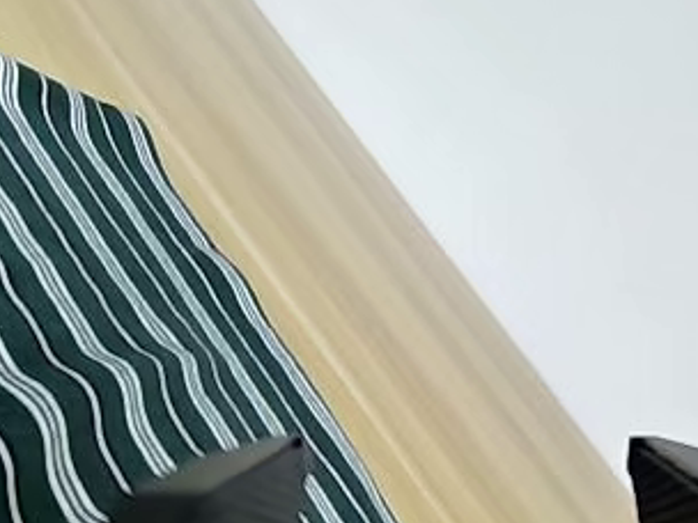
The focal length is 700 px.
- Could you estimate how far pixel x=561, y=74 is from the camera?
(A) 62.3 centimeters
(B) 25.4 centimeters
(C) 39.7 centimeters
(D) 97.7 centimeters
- A
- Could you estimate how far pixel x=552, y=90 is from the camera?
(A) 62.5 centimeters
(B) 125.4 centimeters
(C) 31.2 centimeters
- A
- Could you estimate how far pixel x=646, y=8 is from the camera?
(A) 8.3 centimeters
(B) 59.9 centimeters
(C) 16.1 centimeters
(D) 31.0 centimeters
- B
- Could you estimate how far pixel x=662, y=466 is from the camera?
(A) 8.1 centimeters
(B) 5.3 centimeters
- A
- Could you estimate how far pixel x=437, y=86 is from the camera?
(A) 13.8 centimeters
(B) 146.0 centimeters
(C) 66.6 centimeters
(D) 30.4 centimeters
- C
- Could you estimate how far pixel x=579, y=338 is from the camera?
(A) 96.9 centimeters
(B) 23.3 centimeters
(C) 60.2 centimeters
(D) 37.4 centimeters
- C
